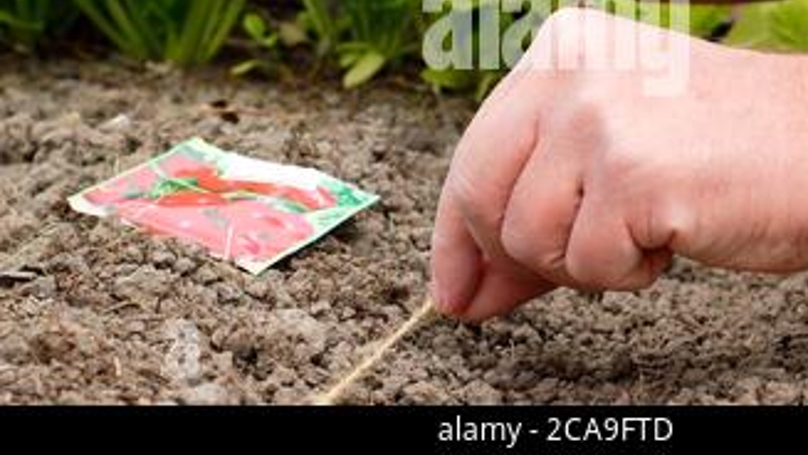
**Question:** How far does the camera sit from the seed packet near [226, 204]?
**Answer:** 103.3 cm

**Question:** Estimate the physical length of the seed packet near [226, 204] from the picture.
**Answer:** 11.9 cm

